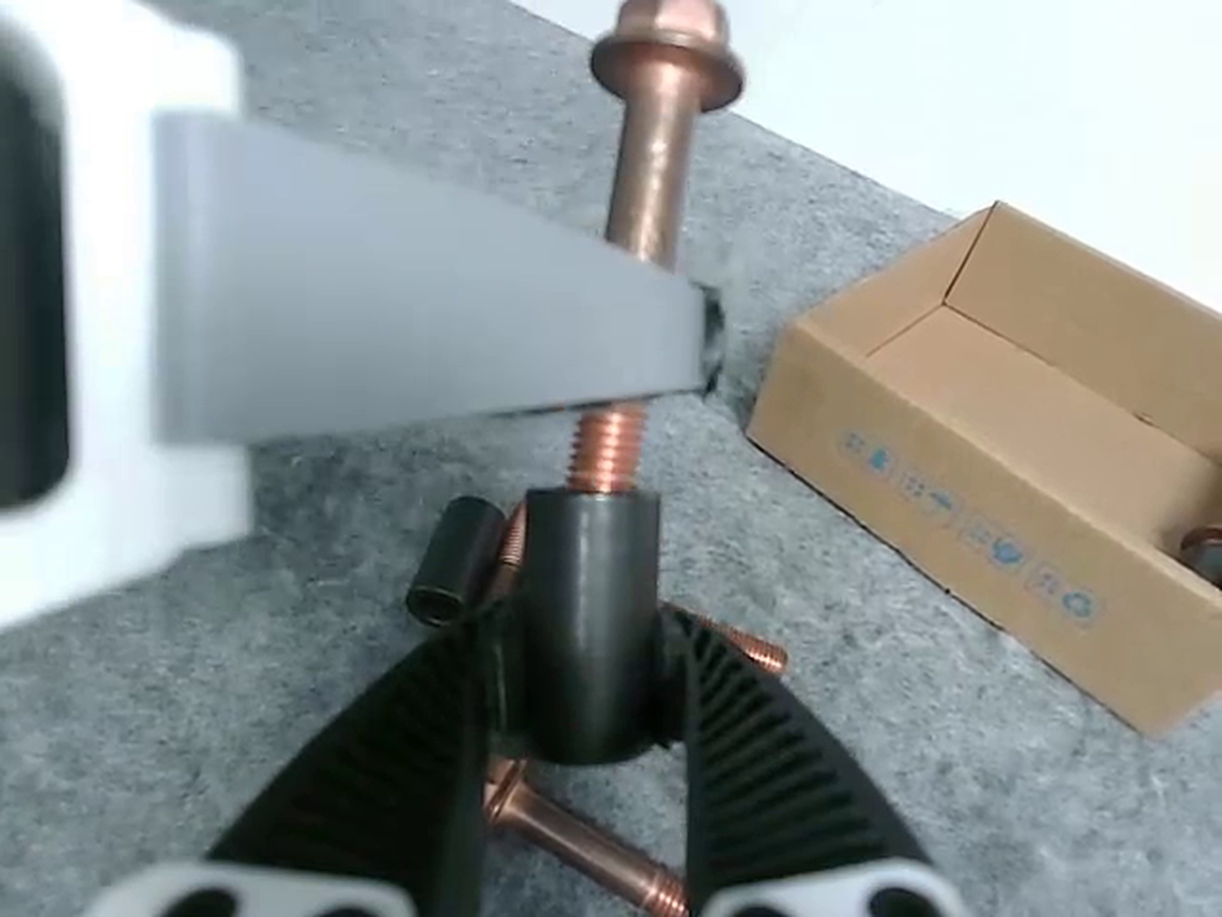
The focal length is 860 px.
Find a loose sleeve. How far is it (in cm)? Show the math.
Location: (449, 566)
Edge pixels: (432, 625), (487, 501)
Apparent size = √((487 − 432)² + (625 − 501)²) = 136 px
True size ≈ 3.8 cm
Depth = focal length × true size / apparent size = 860 × 3.8 / 136 = 24.0 cm
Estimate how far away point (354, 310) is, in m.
0.061
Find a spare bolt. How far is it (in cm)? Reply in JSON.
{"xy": [571, 841], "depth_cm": 18.8}
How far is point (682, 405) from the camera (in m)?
0.306
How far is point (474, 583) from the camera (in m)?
0.228
